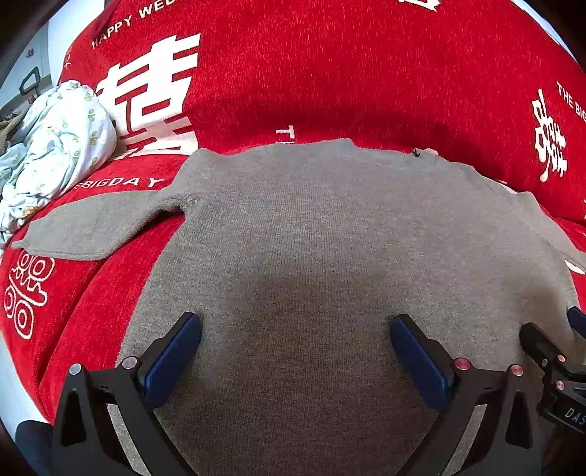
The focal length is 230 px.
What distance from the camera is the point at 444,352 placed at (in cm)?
6.8

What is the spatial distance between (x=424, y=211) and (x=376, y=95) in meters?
0.202

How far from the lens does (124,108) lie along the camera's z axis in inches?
12.52

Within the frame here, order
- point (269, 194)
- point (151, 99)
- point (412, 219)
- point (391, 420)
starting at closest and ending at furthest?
1. point (391, 420)
2. point (412, 219)
3. point (269, 194)
4. point (151, 99)

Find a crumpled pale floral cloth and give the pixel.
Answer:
[59,147]

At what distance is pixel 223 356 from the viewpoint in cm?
9.5

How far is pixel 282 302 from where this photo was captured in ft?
0.379

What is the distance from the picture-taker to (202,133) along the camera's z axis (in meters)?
0.359

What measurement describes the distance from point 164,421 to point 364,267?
139 mm

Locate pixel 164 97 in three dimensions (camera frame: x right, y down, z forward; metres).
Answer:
(-0.253, -0.295, 0.311)

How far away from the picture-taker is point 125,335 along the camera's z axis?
0.317 ft

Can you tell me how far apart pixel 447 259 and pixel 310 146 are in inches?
9.16

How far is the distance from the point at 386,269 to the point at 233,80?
355 mm

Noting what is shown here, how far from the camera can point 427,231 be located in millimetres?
156

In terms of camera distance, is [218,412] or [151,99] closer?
[218,412]

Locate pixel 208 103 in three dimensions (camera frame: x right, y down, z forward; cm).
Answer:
(-14.7, -24.7, 30.3)

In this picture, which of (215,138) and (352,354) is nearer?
(352,354)

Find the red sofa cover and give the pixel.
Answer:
(330, 73)

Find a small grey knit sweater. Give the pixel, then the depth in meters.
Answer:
(311,227), 0.157 meters

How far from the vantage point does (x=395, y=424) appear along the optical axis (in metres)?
0.069
